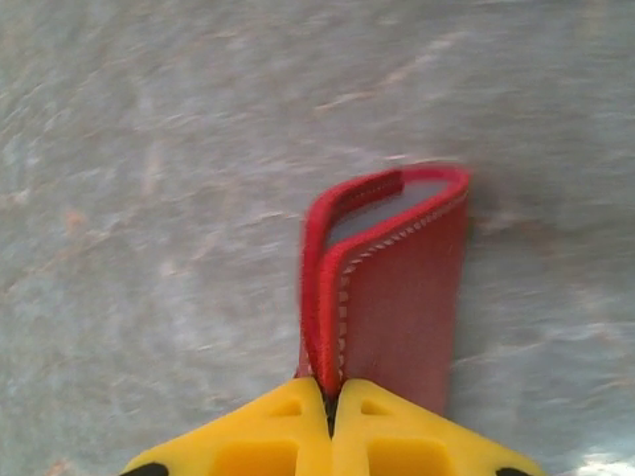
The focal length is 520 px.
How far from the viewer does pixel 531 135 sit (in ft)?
0.45

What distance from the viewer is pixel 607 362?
0.13 meters

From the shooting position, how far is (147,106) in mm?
230

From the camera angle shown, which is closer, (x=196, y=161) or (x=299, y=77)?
(x=299, y=77)

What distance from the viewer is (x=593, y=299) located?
13.3 centimetres

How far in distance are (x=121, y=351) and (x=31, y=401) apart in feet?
0.39

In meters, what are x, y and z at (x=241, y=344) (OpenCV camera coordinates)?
(-0.031, 0.043, 0.214)

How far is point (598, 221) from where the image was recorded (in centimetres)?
13.0

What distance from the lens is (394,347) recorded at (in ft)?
0.39

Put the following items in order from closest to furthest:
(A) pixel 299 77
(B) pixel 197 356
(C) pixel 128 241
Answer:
(A) pixel 299 77, (B) pixel 197 356, (C) pixel 128 241

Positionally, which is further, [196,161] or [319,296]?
[196,161]

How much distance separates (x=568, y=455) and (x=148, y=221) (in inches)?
7.41

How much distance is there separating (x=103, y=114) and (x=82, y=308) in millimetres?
107

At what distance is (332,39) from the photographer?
0.17 metres

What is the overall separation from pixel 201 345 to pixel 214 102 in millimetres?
104

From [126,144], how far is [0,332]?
197 millimetres

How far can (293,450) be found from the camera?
0.07 m

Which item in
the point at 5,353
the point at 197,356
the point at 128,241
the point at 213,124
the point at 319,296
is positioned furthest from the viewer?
the point at 5,353

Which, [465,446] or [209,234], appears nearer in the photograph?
[465,446]

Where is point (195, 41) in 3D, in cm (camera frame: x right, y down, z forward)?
(-4.9, -7.9, 20.7)

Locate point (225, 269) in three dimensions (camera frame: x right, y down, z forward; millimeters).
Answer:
(-37, 12, 213)

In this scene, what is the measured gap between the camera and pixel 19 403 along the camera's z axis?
13.73 inches

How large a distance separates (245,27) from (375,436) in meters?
0.16
